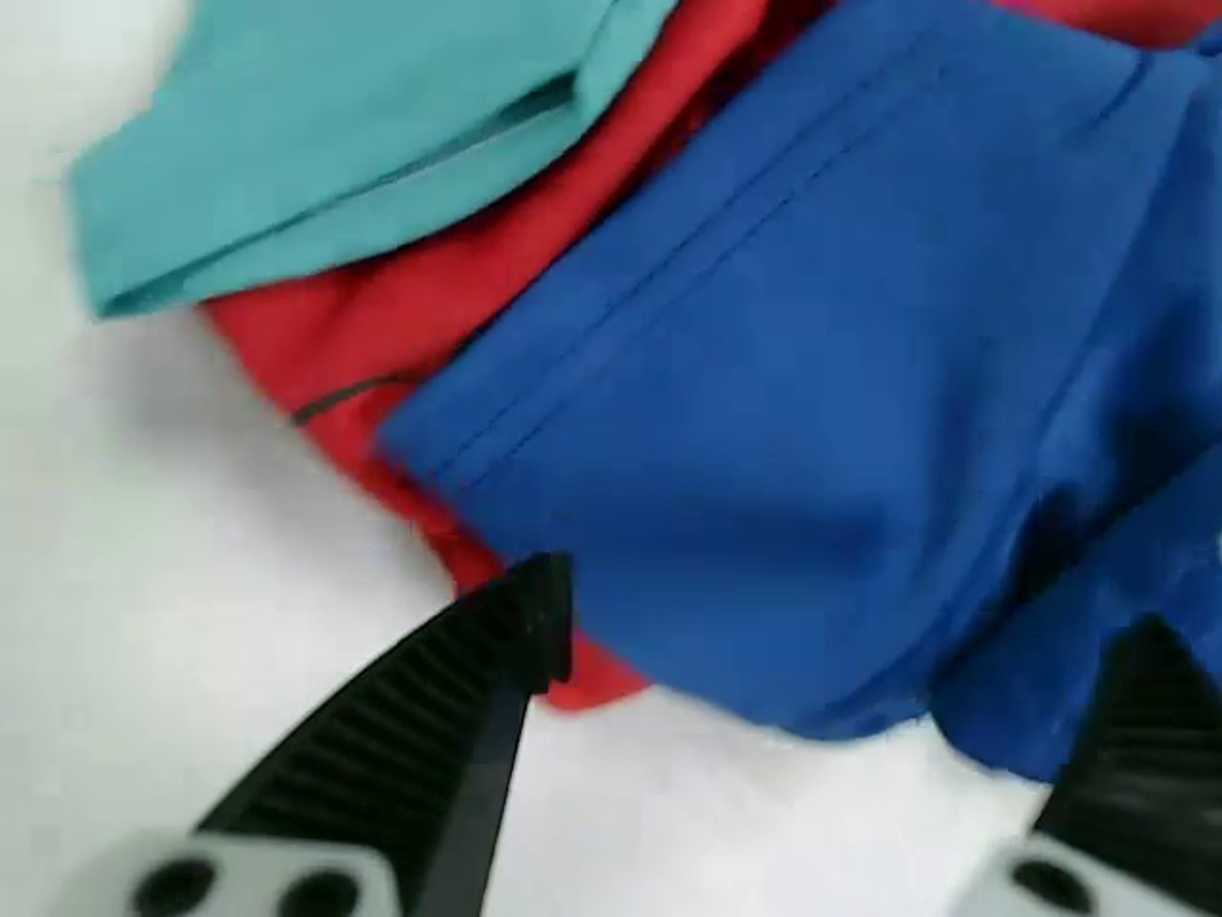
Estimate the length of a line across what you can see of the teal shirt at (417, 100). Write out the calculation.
Real size ~ 13.4 cm
Edge pixels: (71, 178), (645, 49)
Apparent size = sqrt((645 - 71)**2 + (178 - 49)**2) = 588 px
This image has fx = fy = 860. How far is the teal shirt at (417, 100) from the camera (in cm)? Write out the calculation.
Distance = focal length * real size / apparent size = 860 * 13.4 / 588 = 19.6 cm
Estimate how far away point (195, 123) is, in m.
0.196
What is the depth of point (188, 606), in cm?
22.7
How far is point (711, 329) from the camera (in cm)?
19.2
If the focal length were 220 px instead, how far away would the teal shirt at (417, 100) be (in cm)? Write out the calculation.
Distance = focal length * real size / apparent size = 220 * 13.4 / 588 = 5.0 cm
